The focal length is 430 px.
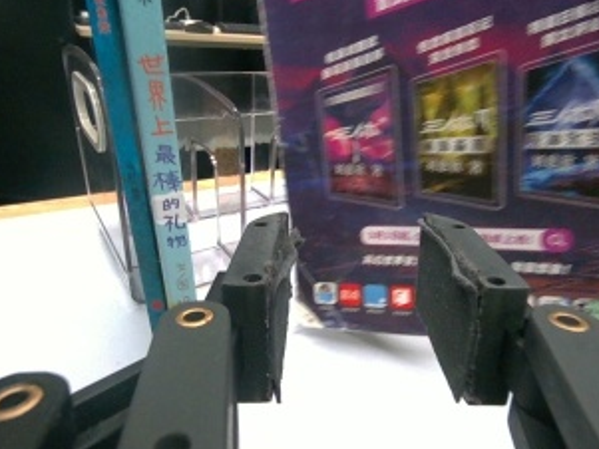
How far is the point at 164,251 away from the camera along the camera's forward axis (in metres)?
0.146

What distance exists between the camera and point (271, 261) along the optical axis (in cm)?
8.3

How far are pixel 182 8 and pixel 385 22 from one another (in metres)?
1.773

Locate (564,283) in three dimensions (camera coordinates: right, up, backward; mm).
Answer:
(122, -27, -195)

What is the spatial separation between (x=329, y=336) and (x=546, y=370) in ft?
0.706

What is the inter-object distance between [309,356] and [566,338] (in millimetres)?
203

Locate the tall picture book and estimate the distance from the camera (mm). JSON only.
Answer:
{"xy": [152, 155], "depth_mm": 130}

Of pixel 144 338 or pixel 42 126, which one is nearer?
pixel 144 338

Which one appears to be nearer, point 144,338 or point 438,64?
point 438,64

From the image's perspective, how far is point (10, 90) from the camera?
1.499 m

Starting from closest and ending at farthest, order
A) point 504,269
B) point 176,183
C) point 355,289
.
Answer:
1. point 504,269
2. point 176,183
3. point 355,289

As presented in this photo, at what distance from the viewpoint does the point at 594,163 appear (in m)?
0.178

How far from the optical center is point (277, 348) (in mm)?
82

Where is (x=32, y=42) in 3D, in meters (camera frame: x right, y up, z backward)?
(-0.858, 0.587, -1.410)

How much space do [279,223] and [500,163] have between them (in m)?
0.137

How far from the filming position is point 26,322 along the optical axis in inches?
10.45

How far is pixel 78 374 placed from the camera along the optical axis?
0.761 ft

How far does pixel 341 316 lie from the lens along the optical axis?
25.4 centimetres
